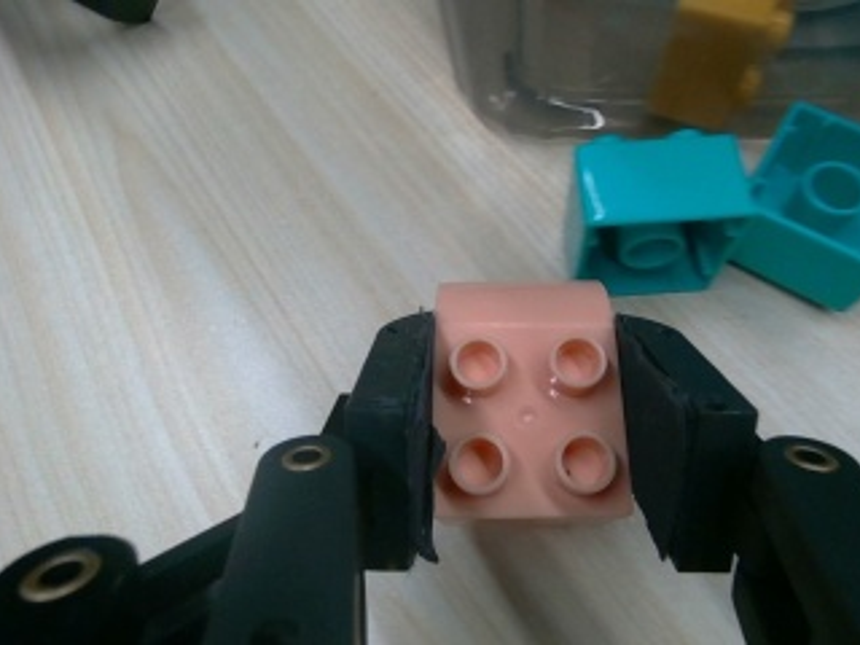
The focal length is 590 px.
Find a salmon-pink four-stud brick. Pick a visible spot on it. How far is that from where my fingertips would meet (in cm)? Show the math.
Where the fingertips would meet: pixel (520, 356), depth: about 11.2 cm
Salmon-pink four-stud brick: pixel (525, 364), depth: about 8.5 cm
Forward = object depth - fingertip depth = 8.5 - 11.2 = -2.7 cm
Right of the fingertips: about -0.1 cm
Down from the fingertips: about 0.0 cm
Straight-line distance = sqrt(forward^2 + right^2 + down^2) = sqrt((-2.7)^2 + (-0.1)^2 + 0.0^2) = 2.7 cm
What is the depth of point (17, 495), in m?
0.127
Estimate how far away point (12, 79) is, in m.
0.179
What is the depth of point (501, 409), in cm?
8.3
